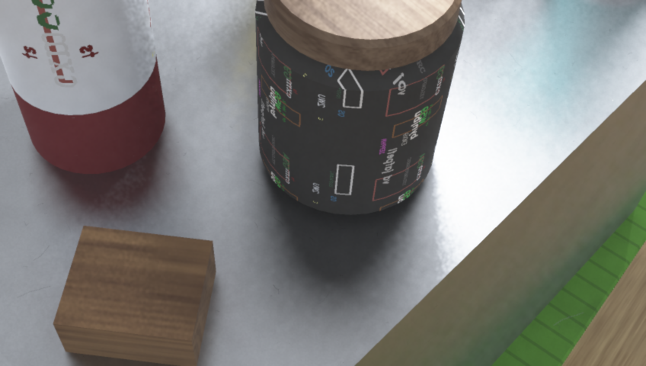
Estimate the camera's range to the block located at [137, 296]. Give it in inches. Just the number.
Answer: 13.0
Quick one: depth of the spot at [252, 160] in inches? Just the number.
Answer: 15.6
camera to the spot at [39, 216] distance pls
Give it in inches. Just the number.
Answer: 14.8
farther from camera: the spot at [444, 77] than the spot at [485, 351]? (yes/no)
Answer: no
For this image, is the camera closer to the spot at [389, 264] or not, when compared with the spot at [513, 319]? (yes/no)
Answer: yes
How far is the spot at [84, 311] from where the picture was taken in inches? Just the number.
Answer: 12.8
